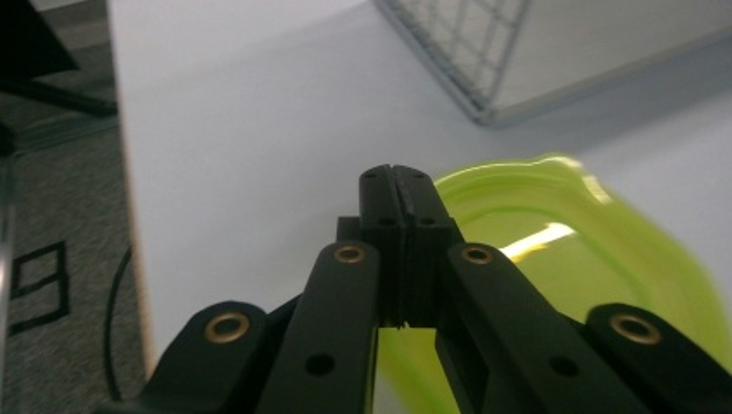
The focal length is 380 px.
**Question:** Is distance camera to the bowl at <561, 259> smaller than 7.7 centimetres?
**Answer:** No.

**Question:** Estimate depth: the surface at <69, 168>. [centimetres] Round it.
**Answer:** About 100 centimetres.

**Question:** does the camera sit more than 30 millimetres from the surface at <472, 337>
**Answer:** Yes.

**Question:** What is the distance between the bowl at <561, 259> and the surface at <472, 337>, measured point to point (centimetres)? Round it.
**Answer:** I'd say 14 centimetres.

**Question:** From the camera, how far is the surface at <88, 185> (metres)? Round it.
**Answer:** 0.97 metres, roughly.

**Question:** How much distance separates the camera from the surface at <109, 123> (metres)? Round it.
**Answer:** About 1.08 metres from the camera.

